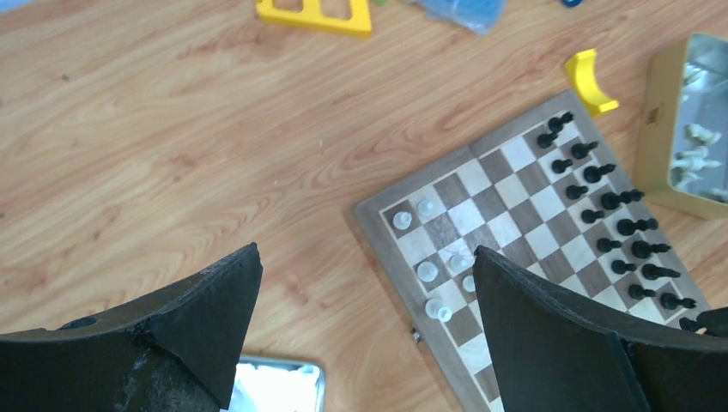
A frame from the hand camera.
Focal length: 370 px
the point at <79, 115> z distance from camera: 39 centimeters
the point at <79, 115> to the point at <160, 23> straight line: 13 centimeters
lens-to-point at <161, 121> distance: 40 centimeters
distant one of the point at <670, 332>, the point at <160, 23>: the point at <160, 23>
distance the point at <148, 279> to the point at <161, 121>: 17 centimeters
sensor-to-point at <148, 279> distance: 37 centimeters
